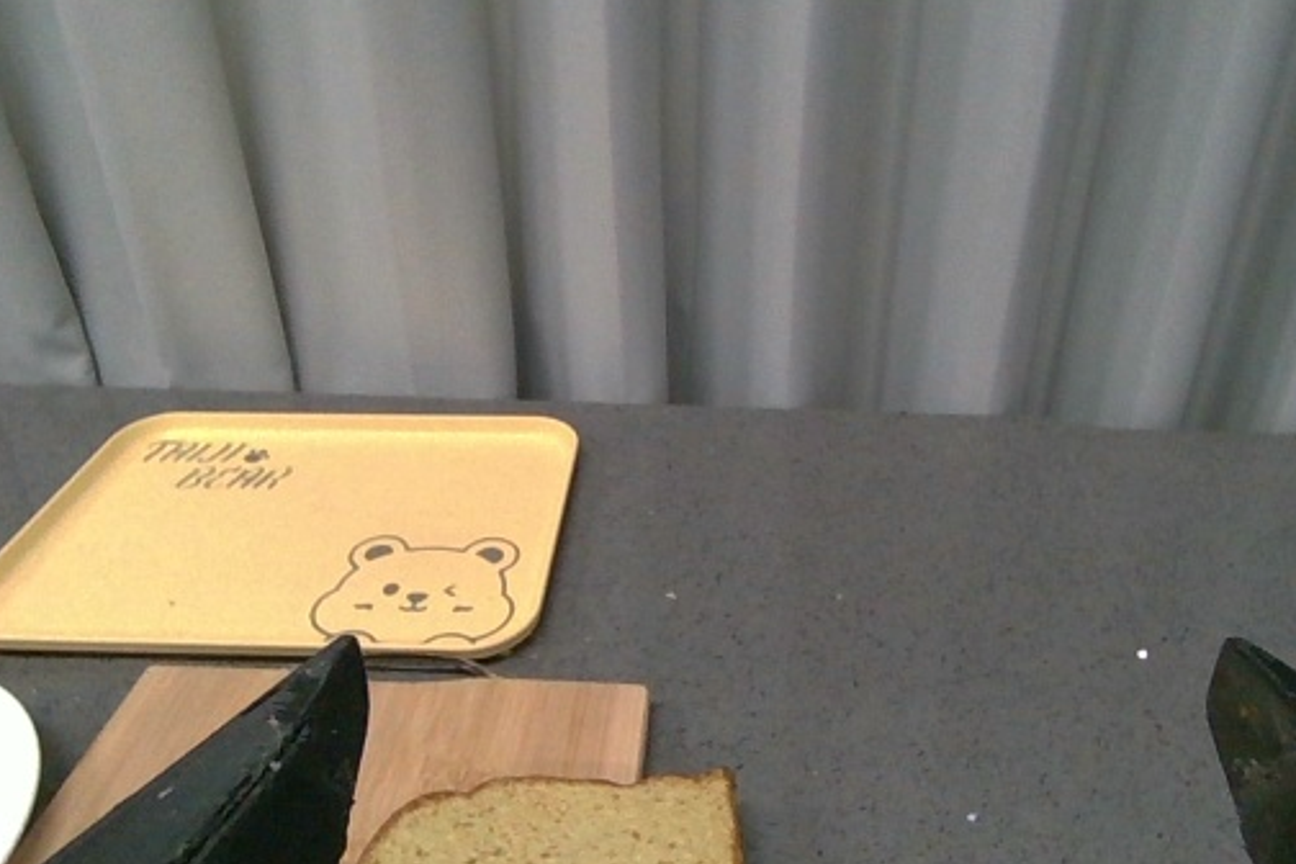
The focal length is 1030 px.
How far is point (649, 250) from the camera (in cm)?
68.2
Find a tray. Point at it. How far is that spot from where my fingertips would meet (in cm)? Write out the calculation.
Where the fingertips would meet: pixel (763, 664), depth ≈ 10.0 cm
Tray: pixel (209, 531), depth ≈ 59.2 cm
Forward = object depth - fingertip depth = 59.2 - 10.0 = 49.2 cm
Right of the fingertips ≈ -28.3 cm
Down from the fingertips ≈ 3.4 cm
Distance = sqrt(forward^2 + right^2 + down^2) = sqrt(49.2^2 + (-28.3)^2 + 3.4^2) = 56.9 cm
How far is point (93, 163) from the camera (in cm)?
65.2
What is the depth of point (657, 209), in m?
0.674
